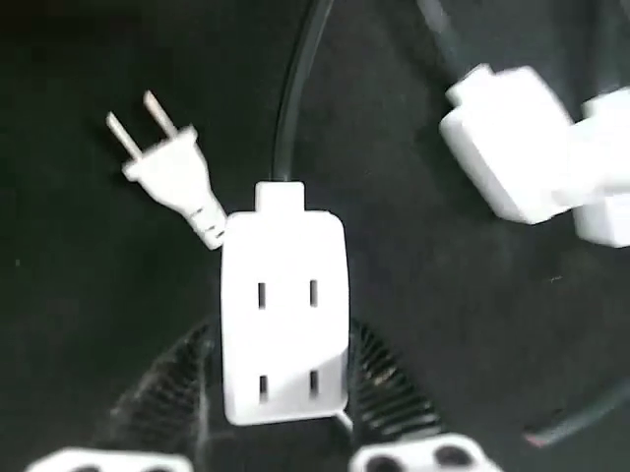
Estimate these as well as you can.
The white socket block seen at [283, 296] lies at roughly 10.4 cm from the camera.
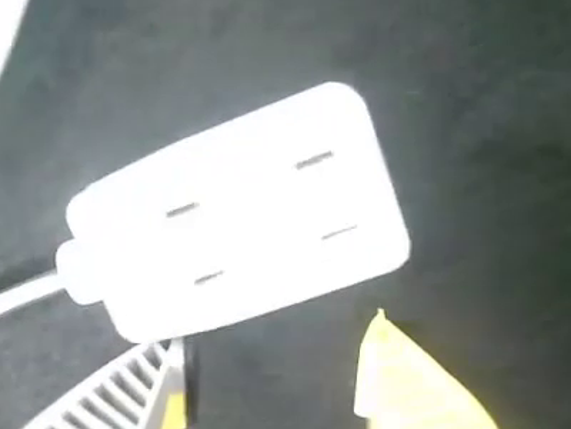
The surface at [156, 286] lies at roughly 10.6 cm from the camera.
